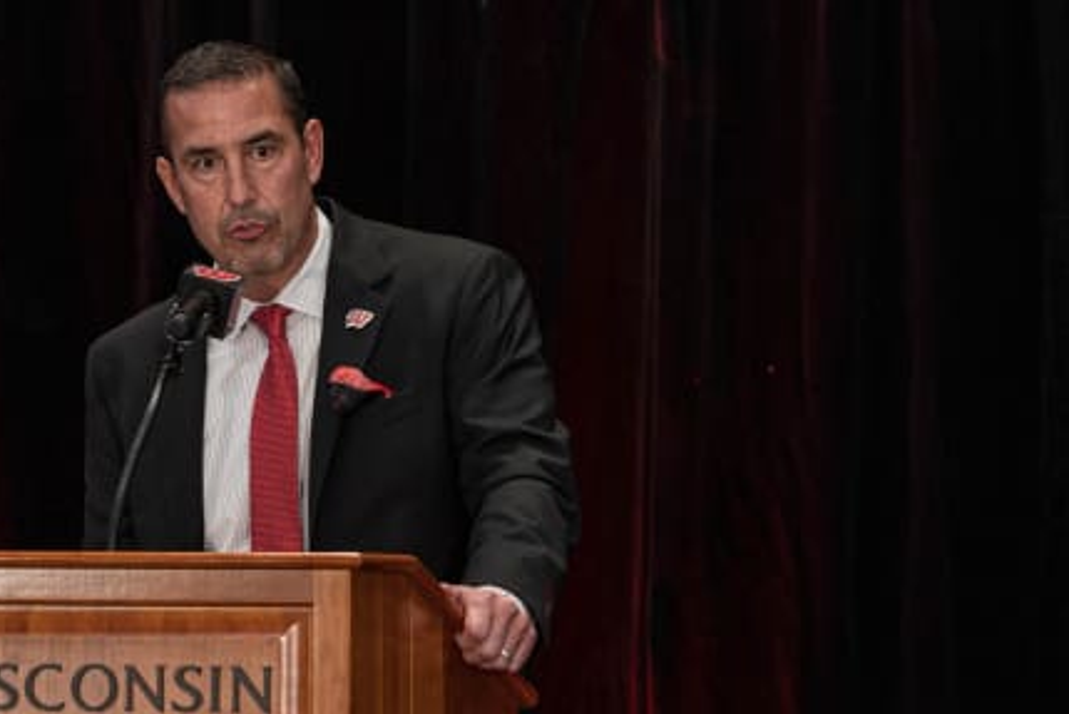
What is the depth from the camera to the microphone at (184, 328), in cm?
639.5
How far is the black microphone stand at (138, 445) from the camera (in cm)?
621.9
